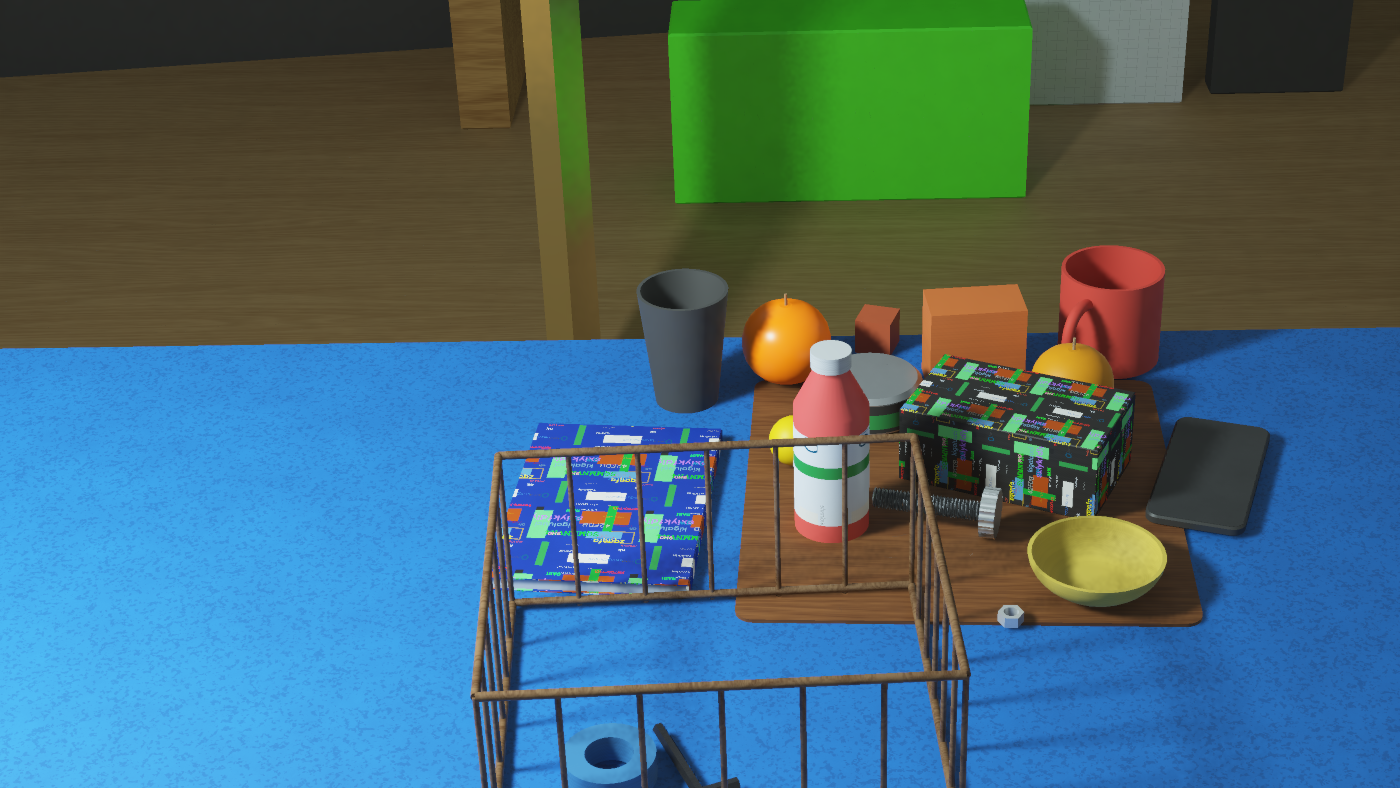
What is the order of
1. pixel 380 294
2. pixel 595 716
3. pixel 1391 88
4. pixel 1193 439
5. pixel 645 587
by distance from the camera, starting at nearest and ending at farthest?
1. pixel 595 716
2. pixel 645 587
3. pixel 1193 439
4. pixel 380 294
5. pixel 1391 88

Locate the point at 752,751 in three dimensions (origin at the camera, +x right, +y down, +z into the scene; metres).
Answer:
(0.034, 0.235, 1.442)

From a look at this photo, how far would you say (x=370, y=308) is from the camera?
3616 millimetres

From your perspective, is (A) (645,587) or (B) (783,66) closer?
(A) (645,587)

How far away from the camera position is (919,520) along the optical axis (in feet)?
4.934

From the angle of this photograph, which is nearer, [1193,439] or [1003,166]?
[1193,439]

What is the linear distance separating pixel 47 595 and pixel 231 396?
0.301 m

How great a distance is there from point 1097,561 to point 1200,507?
0.106m

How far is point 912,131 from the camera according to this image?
12.587 ft

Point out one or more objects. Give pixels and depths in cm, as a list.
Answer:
- bottle (821,466): 161.2 cm
- block (974,325): 179.7 cm

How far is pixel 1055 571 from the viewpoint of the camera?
5.226 feet

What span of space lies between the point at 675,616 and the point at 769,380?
0.323 meters

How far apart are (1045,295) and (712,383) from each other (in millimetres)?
1845

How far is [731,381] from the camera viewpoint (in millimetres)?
1867

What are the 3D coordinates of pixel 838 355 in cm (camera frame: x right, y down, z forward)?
(10.0, -2.8, 158.7)

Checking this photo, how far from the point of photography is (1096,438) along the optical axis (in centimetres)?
164.0

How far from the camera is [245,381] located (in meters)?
1.897

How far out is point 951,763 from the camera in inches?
54.30
